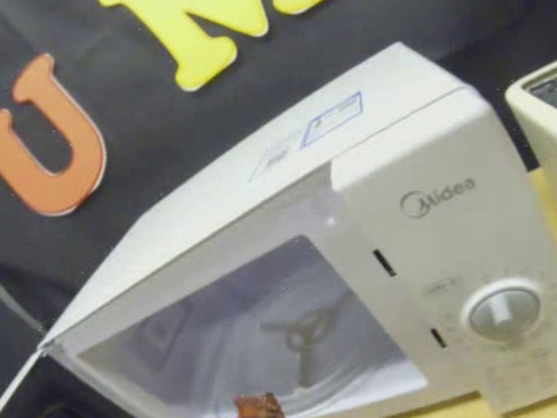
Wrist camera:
In camera coordinates, the spot at [155, 359] has a depth of 0.401m.
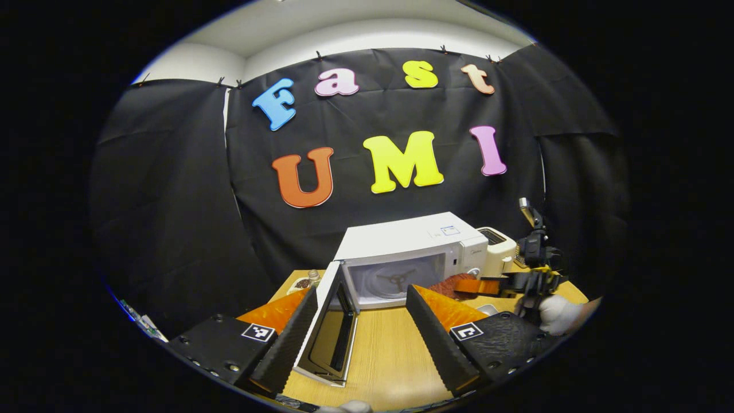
In camera coordinates, the spot at [394, 242] has a depth of 0.469m.
